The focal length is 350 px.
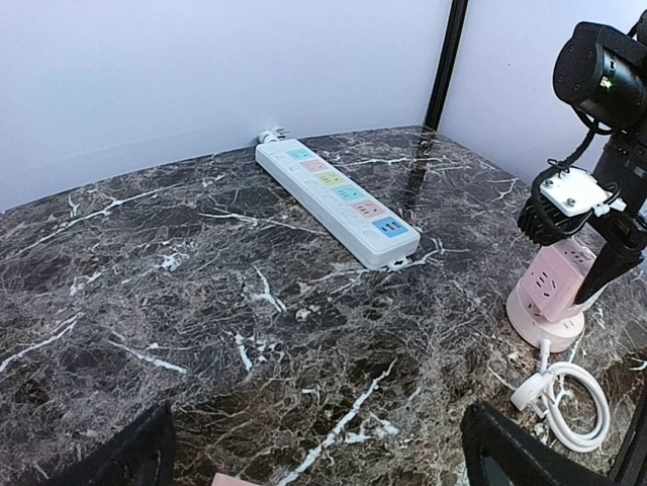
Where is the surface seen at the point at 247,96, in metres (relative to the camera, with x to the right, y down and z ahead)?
(-0.124, -0.267, 0.583)

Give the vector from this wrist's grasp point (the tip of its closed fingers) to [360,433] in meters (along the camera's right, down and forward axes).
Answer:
(0.033, 0.094, 0.150)

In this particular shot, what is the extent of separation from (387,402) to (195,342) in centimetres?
17.5

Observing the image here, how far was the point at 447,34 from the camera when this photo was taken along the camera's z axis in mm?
744

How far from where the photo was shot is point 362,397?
0.268 meters

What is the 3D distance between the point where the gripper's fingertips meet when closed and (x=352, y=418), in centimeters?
18.3

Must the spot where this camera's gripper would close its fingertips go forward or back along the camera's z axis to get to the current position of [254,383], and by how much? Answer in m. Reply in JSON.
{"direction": "forward", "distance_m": 0.176}

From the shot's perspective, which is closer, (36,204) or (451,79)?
(36,204)

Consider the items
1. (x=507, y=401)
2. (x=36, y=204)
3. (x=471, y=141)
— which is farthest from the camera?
(x=471, y=141)

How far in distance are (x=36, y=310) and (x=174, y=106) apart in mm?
385

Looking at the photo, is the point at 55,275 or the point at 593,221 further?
the point at 55,275

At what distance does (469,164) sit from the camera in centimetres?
68.3

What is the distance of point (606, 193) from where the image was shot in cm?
20.8

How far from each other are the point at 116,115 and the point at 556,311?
641 millimetres

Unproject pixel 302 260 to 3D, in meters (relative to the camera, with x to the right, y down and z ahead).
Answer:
(-0.014, 0.018, 0.393)

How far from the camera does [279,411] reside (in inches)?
9.90

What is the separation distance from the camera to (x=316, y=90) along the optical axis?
65.7 cm

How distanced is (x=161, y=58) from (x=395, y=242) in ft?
1.466

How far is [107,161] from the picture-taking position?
498 mm

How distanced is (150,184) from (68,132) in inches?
6.64

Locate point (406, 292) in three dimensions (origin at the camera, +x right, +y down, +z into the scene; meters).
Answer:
(0.100, 0.052, 0.369)

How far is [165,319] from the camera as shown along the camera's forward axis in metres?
0.305

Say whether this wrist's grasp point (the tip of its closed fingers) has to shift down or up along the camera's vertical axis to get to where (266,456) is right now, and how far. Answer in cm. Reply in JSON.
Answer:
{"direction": "down", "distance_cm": 10.1}

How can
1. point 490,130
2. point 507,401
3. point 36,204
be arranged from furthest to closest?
point 490,130 → point 36,204 → point 507,401

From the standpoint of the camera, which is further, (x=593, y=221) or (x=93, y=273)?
(x=93, y=273)

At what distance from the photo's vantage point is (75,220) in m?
0.399

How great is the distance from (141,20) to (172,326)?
442 mm
